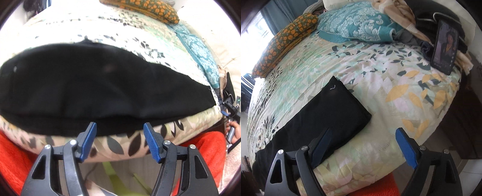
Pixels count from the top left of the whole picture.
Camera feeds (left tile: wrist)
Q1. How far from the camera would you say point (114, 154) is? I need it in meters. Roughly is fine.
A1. ~0.16 meters

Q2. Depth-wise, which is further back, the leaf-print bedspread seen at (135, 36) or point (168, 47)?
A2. Point (168, 47)

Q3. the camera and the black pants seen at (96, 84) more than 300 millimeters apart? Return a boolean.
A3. False

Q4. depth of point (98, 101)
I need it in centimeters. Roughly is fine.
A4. ~18 centimeters

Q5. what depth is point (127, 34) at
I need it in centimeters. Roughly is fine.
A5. ~35 centimeters

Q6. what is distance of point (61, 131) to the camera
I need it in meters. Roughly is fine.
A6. ~0.14 meters

